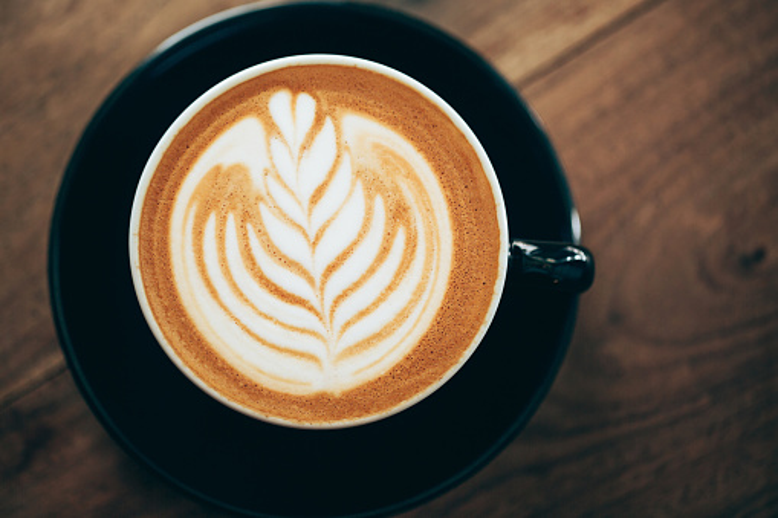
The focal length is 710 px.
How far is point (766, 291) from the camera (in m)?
0.253
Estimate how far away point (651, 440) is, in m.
0.251
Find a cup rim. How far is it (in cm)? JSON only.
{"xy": [251, 75], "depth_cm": 18.3}
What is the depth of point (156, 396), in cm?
21.2
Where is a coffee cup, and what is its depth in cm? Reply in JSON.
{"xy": [327, 243], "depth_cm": 18.9}
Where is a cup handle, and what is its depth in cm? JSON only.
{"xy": [554, 265], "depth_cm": 18.6}
